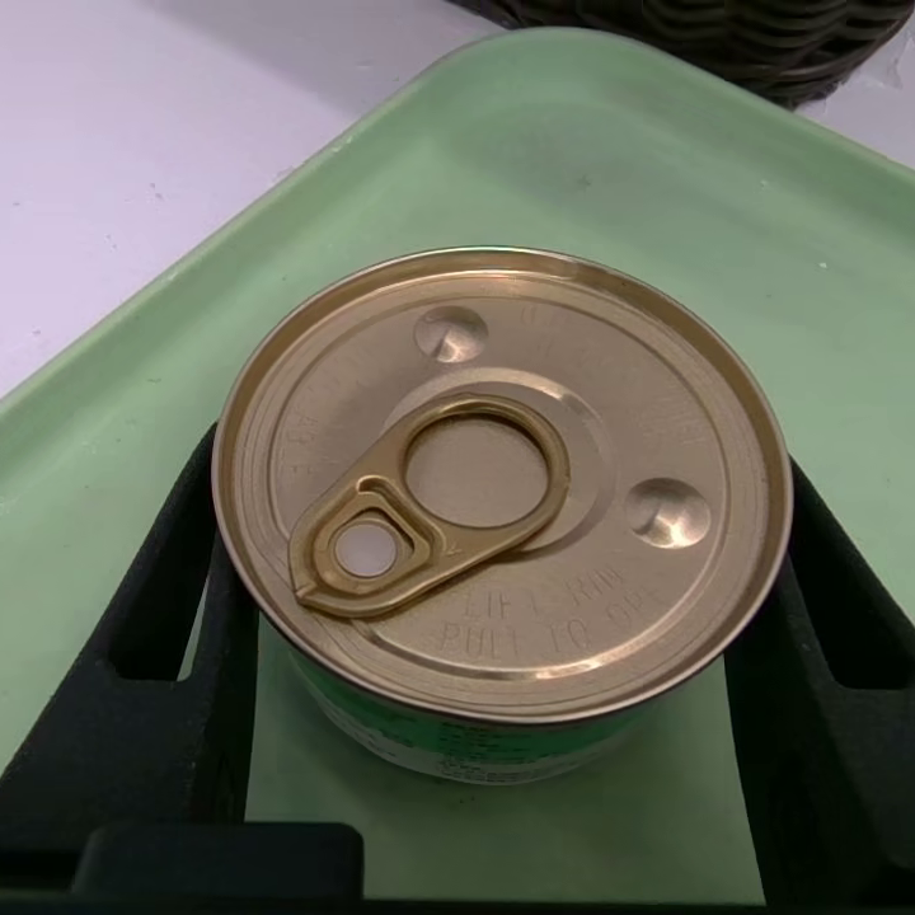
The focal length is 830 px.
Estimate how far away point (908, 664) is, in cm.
8.1
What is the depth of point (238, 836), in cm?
6.3
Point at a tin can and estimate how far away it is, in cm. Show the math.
Location: (503, 500)
Opposite edges: (282, 632), (733, 354)
Span in pixels = sqrt((733 - 282)**2 + (632 - 354)**2) = 530 px
Physical span ~ 6.4 cm
Depth = focal length * physical span / span in pixels = 830 * 6.4 / 530 = 10.0 cm
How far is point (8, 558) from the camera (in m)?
0.14
